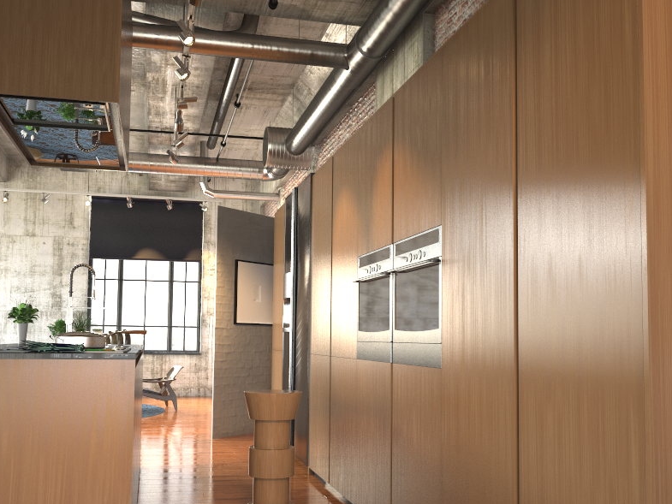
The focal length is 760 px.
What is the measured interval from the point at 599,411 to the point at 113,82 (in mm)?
2738

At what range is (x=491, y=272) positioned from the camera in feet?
11.7

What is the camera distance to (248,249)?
10.8 m

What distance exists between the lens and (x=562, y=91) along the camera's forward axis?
9.93 feet

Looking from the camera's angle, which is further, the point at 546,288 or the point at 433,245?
the point at 433,245

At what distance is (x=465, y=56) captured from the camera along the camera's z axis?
13.2 feet

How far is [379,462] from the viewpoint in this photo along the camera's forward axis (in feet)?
16.9

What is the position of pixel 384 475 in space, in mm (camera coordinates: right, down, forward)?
(328, 1500, 5037)

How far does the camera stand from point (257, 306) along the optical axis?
10.8 meters

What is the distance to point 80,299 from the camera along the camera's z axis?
1672 centimetres

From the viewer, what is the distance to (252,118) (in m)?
13.7

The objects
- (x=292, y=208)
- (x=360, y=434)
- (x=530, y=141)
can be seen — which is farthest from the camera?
(x=292, y=208)

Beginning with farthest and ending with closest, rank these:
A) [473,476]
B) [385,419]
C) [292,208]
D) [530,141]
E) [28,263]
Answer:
[28,263]
[292,208]
[385,419]
[473,476]
[530,141]

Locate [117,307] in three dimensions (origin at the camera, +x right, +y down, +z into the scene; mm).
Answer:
(-4903, 1252, 16981)

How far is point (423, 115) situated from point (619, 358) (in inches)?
93.8

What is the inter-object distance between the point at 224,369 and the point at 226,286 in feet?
3.70

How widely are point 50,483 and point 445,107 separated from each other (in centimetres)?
281

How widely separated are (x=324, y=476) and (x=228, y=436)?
12.1ft

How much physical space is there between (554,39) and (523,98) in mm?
310

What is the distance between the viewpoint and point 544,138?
3.16m

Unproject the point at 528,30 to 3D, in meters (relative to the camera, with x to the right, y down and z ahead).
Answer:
(0.83, -0.96, 3.33)

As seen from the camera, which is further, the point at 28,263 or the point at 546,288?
the point at 28,263

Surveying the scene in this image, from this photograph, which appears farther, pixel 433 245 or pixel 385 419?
pixel 385 419
